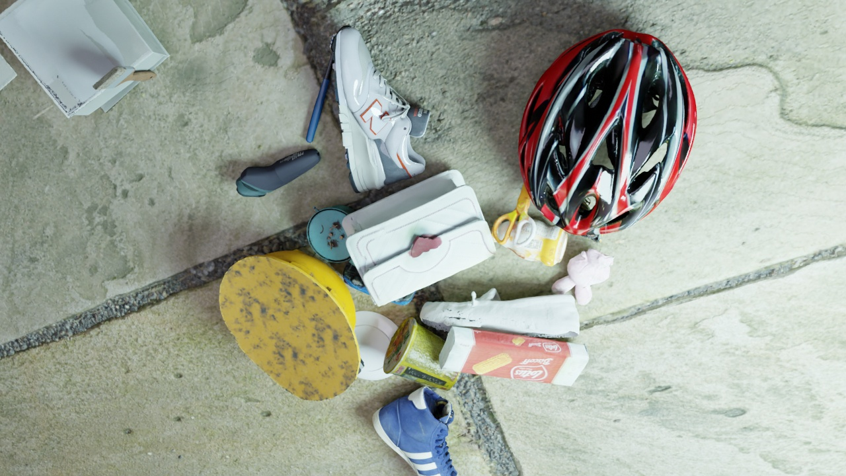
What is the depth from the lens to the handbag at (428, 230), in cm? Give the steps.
Edges: (352, 263), (480, 205)
True span across the view ~ 20.5 cm
Apparent span = sqrt((480 - 352)**2 + (263 - 205)**2) = 141 px
Focal length ~ 610 px
Distance from the camera = focal length * true span / apparent span = 610 * 20.5 / 141 = 88.7 cm
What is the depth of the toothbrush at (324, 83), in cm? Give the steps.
Edges: (336, 35), (307, 142)
True span across the view ~ 16.5 cm
Apparent span = sqrt((336 - 307)**2 + (142 - 35)**2) = 111 px
Distance from the camera = focal length * true span / apparent span = 610 * 16.5 / 111 = 90.7 cm
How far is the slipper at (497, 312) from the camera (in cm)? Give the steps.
Edges: (421, 308), (579, 319)
True span across the view ~ 24.7 cm
Apparent span = sqrt((579 - 421)**2 + (319 - 308)**2) = 158 px
Distance from the camera = focal length * true span / apparent span = 610 * 24.7 / 158 = 95.4 cm
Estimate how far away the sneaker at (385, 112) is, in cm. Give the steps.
Edges: (351, 27), (372, 189)
True span across the view ~ 23.5 cm
Apparent span = sqrt((372 - 351)**2 + (189 - 27)**2) = 163 px
Distance from the camera = focal length * true span / apparent span = 610 * 23.5 / 163 = 87.9 cm
